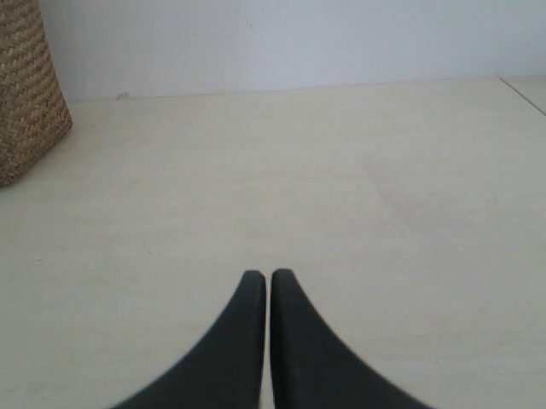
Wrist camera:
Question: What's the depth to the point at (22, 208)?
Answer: 0.438 meters

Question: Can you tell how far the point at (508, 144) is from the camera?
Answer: 0.485 meters

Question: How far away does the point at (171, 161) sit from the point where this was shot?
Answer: 0.500 meters

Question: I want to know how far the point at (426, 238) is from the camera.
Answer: 0.365 meters

